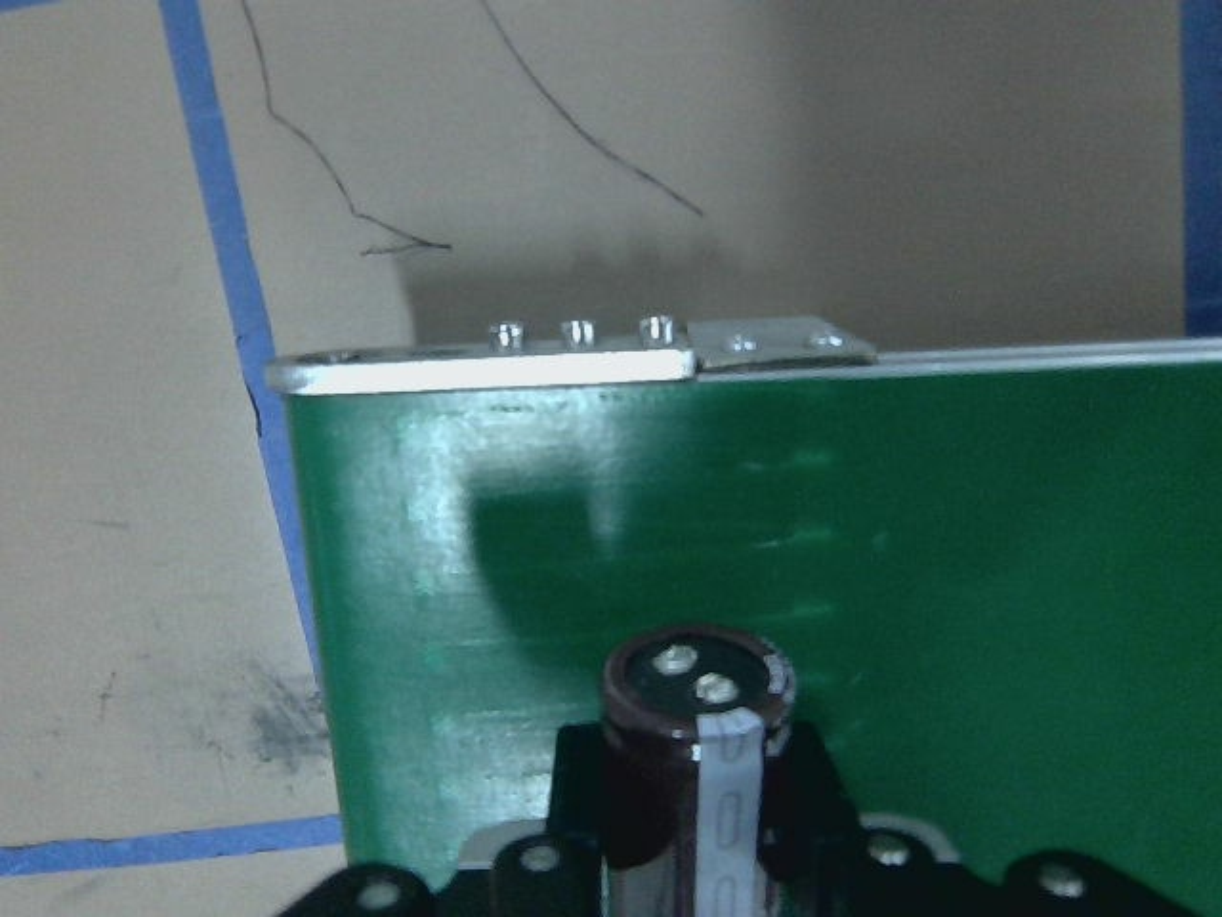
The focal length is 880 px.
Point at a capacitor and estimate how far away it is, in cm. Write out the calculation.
Location: (697, 696)
Endpoints: (606, 770), (766, 770)
Size in the image = 766 − 606 = 160 px
Physical size ≈ 2.5 cm
Distance = focal length × physical size ÷ size in the image = 880 × 2.5 ÷ 160 = 13.8 cm
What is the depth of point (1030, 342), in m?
0.227
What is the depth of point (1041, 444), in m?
0.168
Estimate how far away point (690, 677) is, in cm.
14.4
